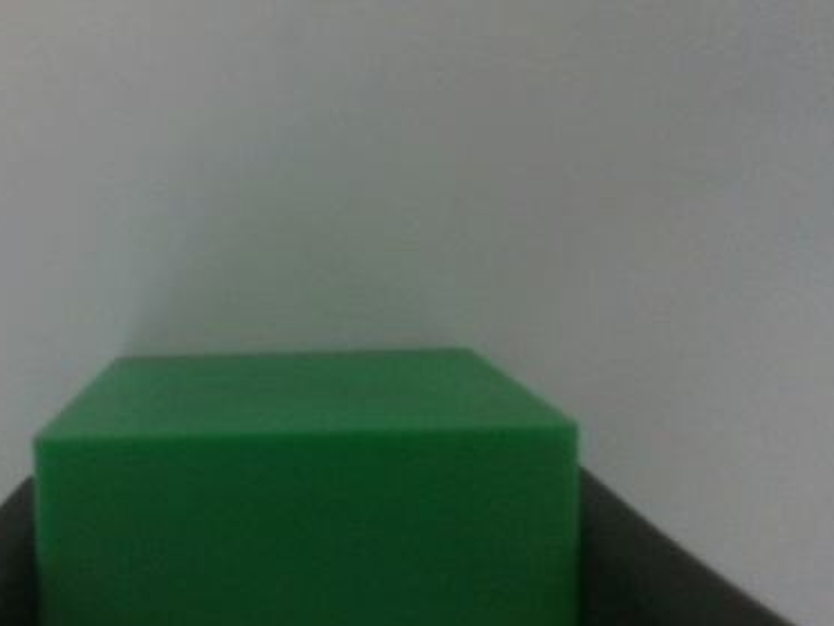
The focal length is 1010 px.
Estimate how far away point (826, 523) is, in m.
0.156
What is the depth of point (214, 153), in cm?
15.0
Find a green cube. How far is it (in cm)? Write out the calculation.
Pixel: (308, 508)
Endpoints: (36, 525), (577, 525)
Size in pixels = 577 - 36 = 541 px
Real size: about 5.2 cm
Depth = focal length * real size / size in pixels = 1010 * 5.2 / 541 = 9.7 cm
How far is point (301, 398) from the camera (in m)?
0.118
